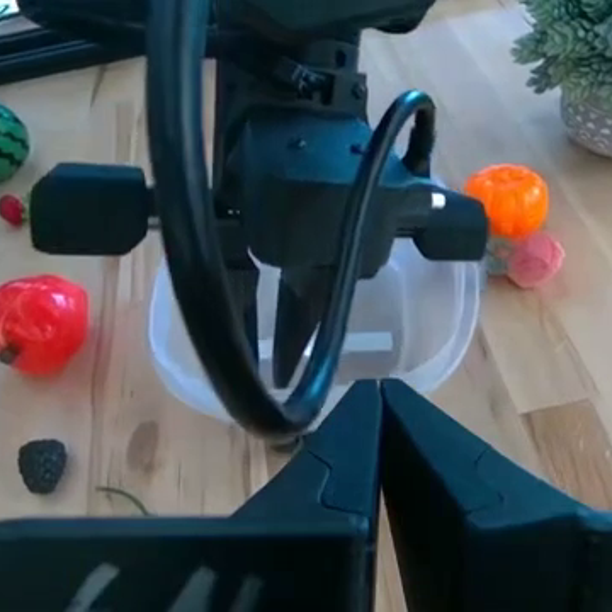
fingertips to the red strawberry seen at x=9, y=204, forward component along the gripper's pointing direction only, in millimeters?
330 mm or so.
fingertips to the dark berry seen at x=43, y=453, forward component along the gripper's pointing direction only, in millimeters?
144 mm or so.
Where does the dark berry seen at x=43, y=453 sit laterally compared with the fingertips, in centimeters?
Best guess: 16.1 cm to the left.
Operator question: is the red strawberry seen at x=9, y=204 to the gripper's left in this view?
Yes.
